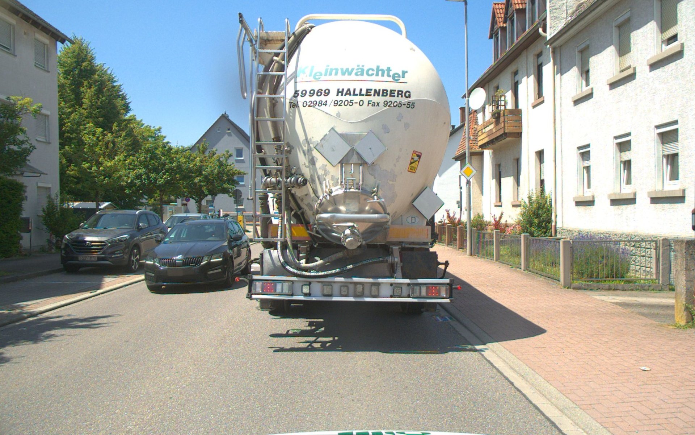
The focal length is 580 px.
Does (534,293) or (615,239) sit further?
(615,239)

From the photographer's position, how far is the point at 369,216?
6238 millimetres

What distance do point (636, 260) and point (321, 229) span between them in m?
8.00

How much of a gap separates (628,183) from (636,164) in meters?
1.21

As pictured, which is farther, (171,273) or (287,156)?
(171,273)

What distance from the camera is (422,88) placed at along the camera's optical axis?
22.2ft

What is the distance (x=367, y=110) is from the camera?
6.52 metres

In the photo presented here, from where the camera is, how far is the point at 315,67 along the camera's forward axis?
21.9 ft

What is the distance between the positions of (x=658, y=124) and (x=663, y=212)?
194 cm

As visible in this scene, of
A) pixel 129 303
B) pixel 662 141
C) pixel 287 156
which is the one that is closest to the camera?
pixel 287 156

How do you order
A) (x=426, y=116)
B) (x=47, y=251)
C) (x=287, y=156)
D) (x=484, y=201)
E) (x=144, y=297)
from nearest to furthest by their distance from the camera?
(x=287, y=156) < (x=426, y=116) < (x=144, y=297) < (x=47, y=251) < (x=484, y=201)

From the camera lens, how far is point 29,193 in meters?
21.8

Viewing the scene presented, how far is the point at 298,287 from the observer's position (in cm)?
653

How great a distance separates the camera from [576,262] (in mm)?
11718

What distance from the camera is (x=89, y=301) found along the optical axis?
11.3 meters

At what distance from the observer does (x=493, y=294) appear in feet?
35.6

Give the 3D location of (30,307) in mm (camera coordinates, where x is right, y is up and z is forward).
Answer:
(-5626, -1555, 10190)

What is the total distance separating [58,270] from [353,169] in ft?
40.1

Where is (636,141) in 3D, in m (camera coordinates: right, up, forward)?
(7.02, 1.72, 14.46)

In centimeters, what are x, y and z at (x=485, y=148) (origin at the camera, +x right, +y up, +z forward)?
(626, 293, 2764)

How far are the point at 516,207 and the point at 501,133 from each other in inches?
119

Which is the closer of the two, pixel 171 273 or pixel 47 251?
pixel 171 273

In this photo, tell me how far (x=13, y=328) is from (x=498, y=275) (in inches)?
376
